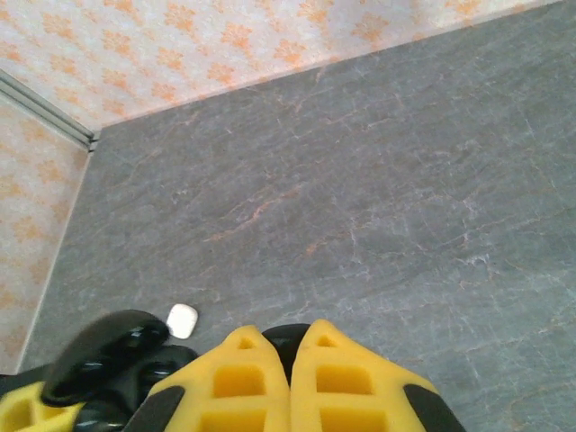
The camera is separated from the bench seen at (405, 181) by 47.5 cm.
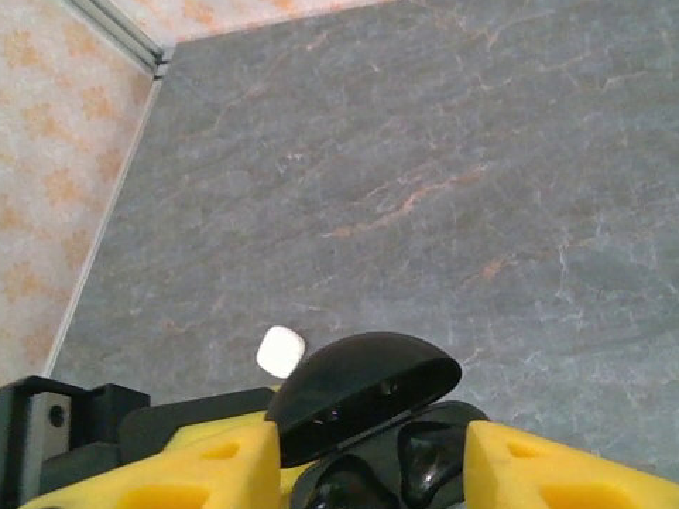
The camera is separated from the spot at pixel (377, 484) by 11.6 cm.
